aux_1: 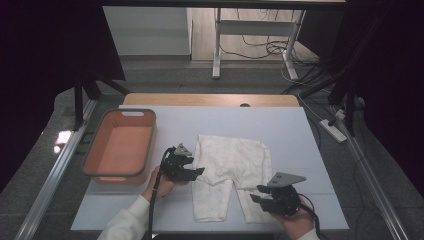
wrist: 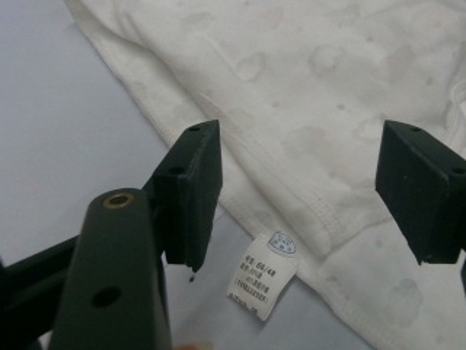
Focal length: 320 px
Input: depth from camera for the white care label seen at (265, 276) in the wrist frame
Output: 12.6 centimeters.
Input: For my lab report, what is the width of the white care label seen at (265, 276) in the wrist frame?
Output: 2.0 centimeters.
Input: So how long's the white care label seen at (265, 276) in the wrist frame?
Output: 3.4 centimeters.
